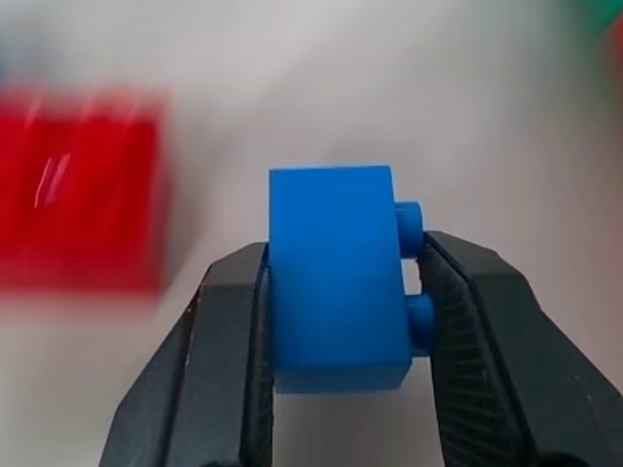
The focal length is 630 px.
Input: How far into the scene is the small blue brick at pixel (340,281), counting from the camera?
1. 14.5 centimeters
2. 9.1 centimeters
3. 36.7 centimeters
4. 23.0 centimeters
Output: 2. 9.1 centimeters
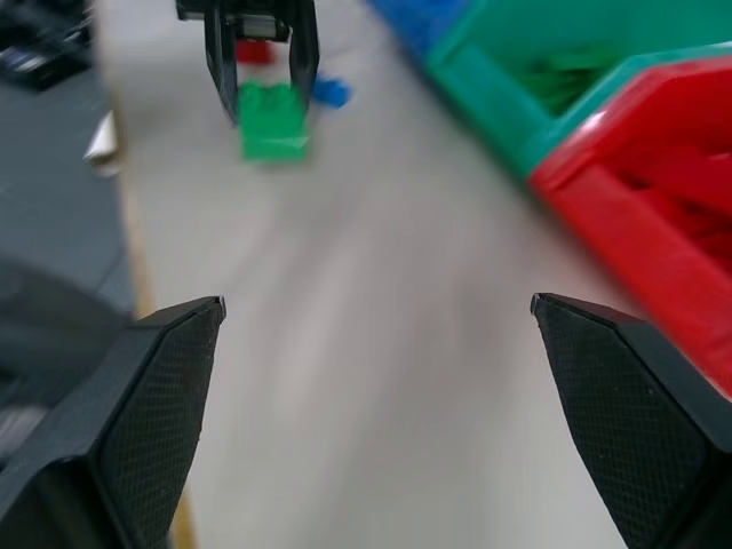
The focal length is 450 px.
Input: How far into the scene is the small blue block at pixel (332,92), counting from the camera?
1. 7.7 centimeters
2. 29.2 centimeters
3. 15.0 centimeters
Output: 2. 29.2 centimeters
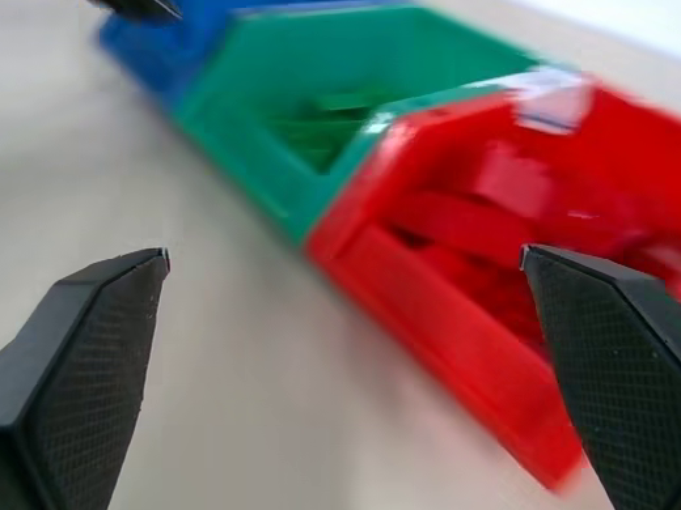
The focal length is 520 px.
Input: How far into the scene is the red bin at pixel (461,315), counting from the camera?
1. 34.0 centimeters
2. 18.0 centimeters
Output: 2. 18.0 centimeters
